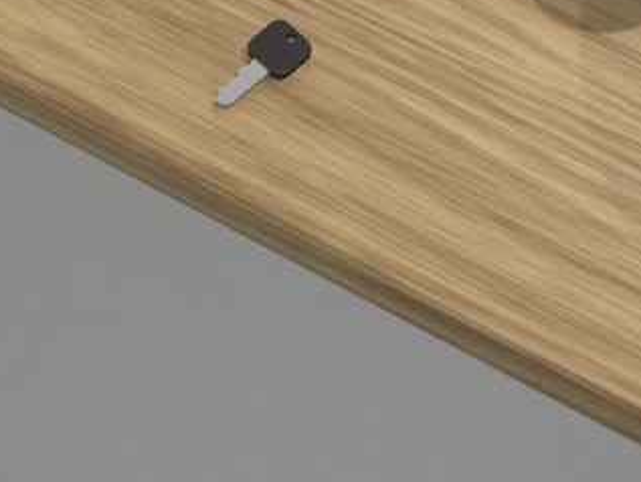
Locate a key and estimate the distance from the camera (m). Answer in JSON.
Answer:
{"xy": [267, 61], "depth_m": 0.383}

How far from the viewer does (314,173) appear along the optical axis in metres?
0.37

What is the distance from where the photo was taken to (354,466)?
122.0cm

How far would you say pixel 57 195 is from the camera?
1325 mm

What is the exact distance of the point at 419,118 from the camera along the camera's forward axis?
382mm

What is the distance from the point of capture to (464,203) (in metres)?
0.37

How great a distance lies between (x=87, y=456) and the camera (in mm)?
1208
